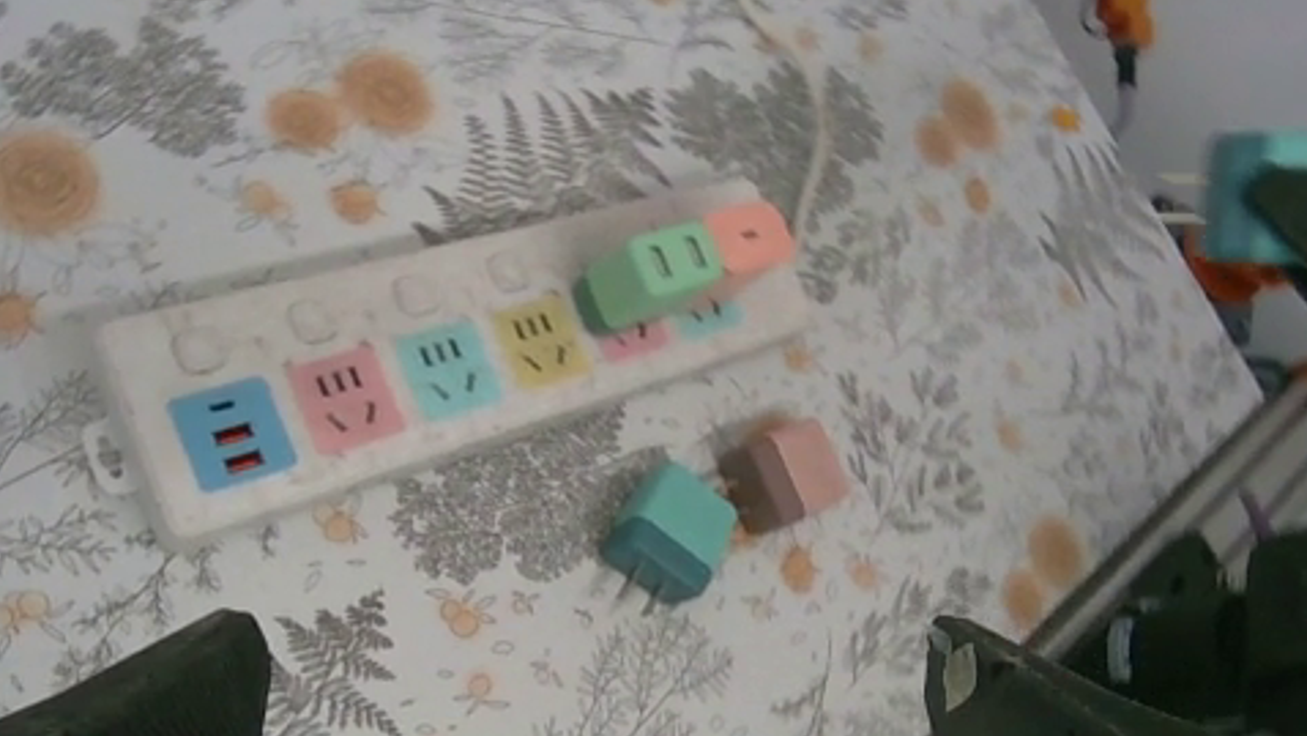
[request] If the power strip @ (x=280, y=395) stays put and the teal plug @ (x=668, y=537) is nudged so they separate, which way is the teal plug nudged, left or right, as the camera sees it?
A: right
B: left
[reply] A
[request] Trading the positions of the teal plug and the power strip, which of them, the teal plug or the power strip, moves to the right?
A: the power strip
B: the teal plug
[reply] A
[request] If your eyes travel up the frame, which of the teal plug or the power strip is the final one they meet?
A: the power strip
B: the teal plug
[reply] A
